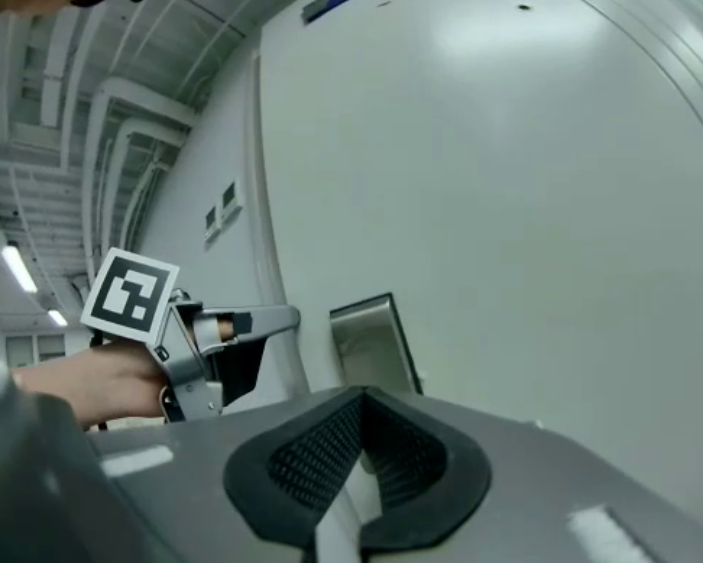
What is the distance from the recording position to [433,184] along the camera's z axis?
179 millimetres

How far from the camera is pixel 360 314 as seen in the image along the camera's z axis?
0.667 feet

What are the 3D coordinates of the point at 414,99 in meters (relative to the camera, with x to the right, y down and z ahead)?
(0.065, -0.196, 0.188)

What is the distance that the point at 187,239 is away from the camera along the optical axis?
2.186 ft

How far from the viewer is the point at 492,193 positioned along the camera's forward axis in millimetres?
154

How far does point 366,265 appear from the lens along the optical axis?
0.686ft

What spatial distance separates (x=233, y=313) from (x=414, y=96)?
0.28m

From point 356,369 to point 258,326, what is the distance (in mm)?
103

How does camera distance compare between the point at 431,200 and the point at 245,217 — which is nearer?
the point at 431,200

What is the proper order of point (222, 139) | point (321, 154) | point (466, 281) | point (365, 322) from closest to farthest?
point (466, 281) → point (365, 322) → point (321, 154) → point (222, 139)

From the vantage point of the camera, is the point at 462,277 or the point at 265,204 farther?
the point at 265,204

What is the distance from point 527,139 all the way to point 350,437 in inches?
9.93

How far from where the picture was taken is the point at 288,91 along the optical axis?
28.9 centimetres

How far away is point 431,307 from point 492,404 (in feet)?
0.33

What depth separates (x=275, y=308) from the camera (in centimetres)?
21.9

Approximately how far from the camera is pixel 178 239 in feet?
2.39

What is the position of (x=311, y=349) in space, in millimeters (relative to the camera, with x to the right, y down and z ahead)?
(-45, 76, 238)

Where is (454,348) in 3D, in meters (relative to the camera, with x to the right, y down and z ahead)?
(0.085, 0.056, 0.166)

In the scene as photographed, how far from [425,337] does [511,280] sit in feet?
0.28

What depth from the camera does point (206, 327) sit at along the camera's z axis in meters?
0.16

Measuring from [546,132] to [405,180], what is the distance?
0.14 metres

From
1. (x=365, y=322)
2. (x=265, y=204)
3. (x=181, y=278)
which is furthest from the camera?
(x=181, y=278)
